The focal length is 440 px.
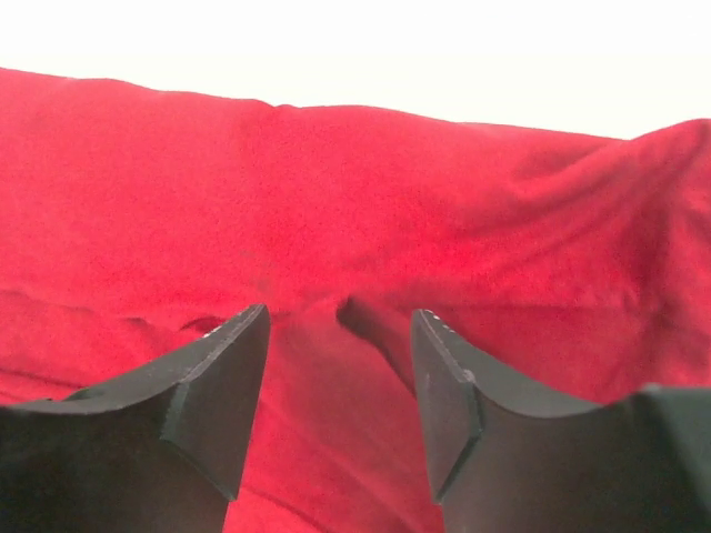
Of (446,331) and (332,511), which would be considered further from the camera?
(332,511)

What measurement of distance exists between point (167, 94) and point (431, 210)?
137 millimetres

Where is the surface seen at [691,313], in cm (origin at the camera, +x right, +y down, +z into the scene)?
(12.1, 1.5, 15.5)

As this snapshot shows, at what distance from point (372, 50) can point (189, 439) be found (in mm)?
162

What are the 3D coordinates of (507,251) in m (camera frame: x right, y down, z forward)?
(0.058, -0.008, 0.165)

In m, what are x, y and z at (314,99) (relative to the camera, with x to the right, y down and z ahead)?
(-0.018, -0.075, 0.188)

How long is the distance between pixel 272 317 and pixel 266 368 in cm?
2.4

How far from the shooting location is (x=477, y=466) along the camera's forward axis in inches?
2.97

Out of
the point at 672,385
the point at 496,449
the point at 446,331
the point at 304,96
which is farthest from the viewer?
the point at 304,96

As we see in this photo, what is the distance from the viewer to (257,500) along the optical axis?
0.689 feet

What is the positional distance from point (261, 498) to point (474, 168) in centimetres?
18.0

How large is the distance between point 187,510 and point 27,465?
0.045m

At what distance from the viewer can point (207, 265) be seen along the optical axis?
191 mm

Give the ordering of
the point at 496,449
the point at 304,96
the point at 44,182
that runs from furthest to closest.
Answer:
the point at 44,182 → the point at 304,96 → the point at 496,449

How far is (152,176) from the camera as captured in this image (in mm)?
201

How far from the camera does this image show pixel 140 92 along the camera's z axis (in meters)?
0.206

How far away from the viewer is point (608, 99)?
16.1 centimetres

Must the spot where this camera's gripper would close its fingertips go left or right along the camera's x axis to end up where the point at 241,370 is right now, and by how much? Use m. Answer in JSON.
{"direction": "left", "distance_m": 0.026}

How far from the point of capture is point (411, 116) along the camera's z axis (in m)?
0.174

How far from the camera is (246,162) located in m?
0.188

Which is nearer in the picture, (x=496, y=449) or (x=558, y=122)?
(x=496, y=449)

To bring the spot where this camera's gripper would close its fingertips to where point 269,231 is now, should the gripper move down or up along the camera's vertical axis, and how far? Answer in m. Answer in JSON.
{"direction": "up", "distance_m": 0.034}

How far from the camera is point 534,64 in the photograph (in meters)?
0.166

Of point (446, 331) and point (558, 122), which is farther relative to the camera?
point (558, 122)

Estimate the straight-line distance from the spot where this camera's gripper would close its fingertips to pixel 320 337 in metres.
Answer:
0.036

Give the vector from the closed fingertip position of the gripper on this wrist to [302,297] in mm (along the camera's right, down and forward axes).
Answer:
(-16, -7, 33)
